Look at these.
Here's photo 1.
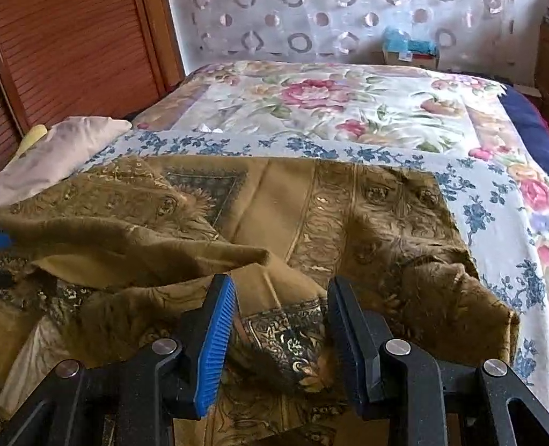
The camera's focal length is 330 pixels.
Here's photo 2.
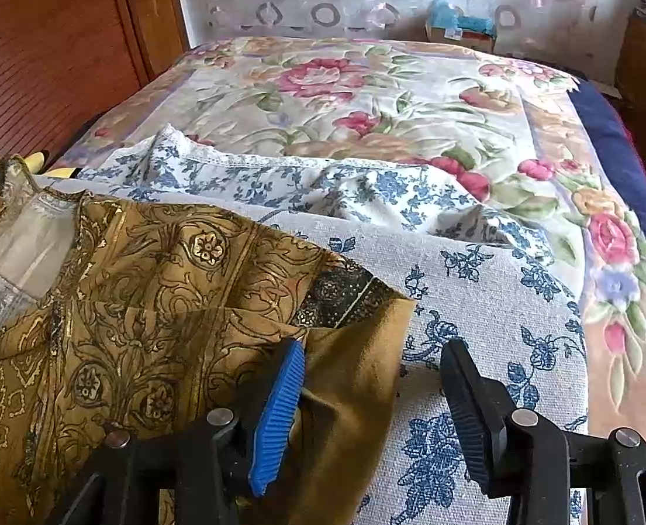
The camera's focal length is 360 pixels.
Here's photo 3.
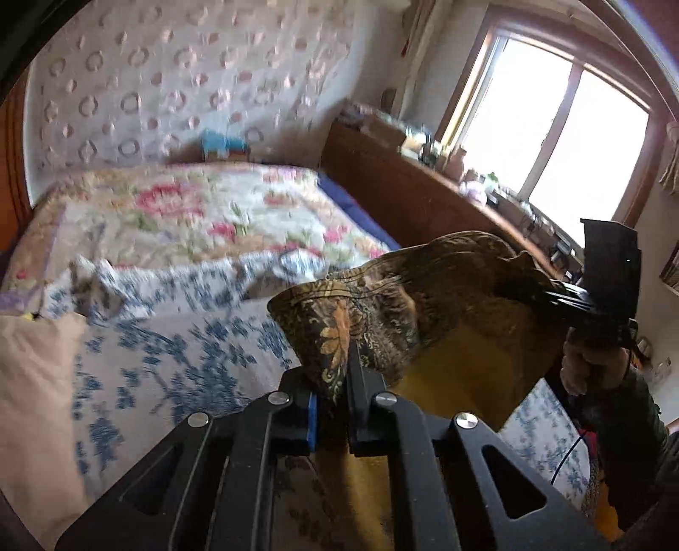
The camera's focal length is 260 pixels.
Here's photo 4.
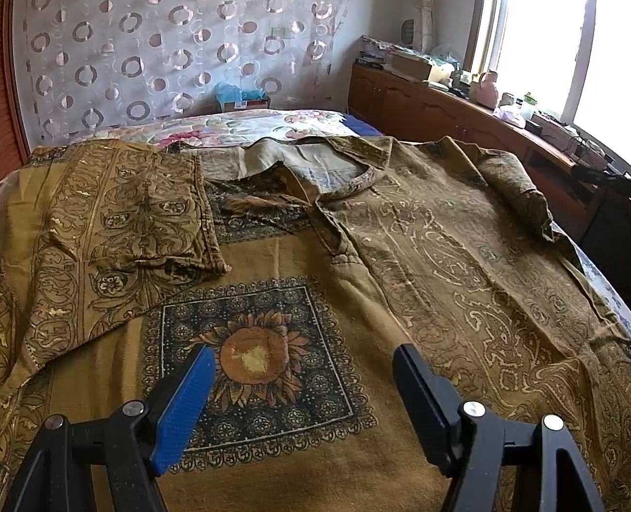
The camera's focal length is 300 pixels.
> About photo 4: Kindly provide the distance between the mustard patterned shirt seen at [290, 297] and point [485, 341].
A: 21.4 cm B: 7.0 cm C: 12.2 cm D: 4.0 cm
C
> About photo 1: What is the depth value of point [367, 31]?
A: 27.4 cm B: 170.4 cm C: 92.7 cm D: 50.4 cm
B
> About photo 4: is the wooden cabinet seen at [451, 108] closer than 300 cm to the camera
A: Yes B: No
A
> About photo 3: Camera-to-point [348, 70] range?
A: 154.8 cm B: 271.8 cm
A
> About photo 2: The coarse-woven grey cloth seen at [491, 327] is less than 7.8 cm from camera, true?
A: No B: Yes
A
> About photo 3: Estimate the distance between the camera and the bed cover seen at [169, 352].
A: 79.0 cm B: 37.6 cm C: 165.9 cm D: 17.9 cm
D
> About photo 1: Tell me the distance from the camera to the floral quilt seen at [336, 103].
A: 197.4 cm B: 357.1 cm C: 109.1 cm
C
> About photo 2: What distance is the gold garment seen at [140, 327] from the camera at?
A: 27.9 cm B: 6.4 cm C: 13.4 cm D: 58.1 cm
C
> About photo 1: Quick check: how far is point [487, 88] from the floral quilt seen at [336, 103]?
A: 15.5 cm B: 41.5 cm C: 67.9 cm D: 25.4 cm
C
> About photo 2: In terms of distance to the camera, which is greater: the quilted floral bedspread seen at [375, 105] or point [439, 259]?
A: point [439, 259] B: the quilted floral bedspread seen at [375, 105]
B
